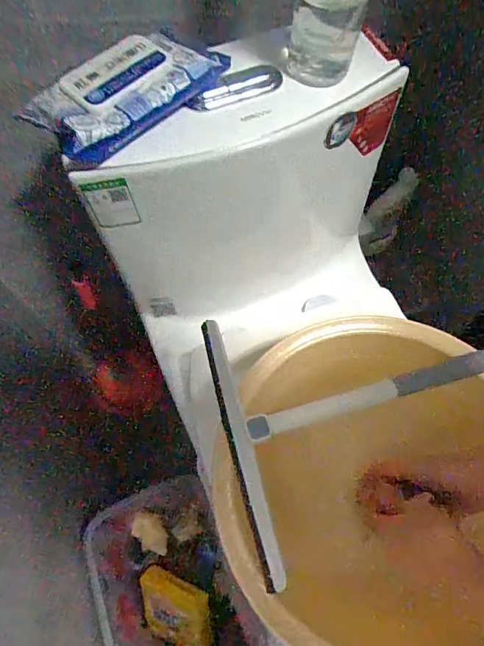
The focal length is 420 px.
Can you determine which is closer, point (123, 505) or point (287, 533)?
point (287, 533)

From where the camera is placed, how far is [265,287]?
651 millimetres

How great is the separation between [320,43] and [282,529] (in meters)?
0.52

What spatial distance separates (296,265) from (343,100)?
246 mm

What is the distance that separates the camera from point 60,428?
0.60 metres

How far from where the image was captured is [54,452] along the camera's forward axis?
0.59m

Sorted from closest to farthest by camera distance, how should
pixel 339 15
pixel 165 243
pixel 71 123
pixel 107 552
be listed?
pixel 71 123
pixel 339 15
pixel 165 243
pixel 107 552

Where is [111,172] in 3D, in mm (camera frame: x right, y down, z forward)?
(-127, -147, 409)

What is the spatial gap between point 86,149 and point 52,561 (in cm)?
51.9

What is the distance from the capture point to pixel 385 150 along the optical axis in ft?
1.66

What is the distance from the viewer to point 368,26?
0.44 m

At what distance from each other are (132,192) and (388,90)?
296 millimetres

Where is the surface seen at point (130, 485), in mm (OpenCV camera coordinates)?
(-167, 243, 627)

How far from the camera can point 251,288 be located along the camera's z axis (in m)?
0.64

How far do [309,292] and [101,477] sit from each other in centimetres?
42.1

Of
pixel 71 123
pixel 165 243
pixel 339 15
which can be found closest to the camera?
pixel 71 123

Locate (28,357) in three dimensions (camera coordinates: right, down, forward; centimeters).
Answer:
(-29.5, 4.7, 57.9)

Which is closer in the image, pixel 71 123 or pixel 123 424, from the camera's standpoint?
pixel 71 123

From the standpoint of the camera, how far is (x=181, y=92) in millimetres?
407

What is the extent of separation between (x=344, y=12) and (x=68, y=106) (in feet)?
0.93

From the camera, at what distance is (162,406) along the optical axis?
0.64 m

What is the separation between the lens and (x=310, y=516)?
39.1 cm

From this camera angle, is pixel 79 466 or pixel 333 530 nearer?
pixel 333 530
